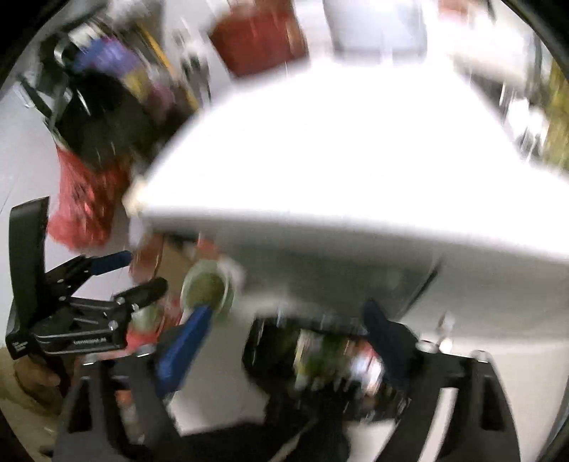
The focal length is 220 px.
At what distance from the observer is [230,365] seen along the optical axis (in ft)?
2.909

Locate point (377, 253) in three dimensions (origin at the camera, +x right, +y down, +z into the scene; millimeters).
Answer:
(73, 6, 166)

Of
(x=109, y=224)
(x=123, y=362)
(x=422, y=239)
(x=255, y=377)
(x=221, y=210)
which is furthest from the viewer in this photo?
(x=109, y=224)

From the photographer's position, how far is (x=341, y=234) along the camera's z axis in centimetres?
16.1

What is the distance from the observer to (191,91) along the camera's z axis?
2.018ft

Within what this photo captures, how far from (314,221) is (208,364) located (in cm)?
104.3

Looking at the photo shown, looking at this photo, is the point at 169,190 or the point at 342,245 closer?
the point at 342,245

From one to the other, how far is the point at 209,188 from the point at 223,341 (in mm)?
920

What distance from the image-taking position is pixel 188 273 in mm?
1155

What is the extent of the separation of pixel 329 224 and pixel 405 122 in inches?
6.53

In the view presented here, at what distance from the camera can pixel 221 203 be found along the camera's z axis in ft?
0.701

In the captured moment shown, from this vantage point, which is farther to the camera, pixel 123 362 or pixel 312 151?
pixel 312 151

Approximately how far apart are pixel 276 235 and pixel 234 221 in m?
0.043

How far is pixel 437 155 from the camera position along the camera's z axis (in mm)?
158

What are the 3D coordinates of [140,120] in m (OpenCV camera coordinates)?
(-0.373, -0.323, 0.397)

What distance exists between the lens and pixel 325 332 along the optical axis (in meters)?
0.504

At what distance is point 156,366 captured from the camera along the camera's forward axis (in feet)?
0.223
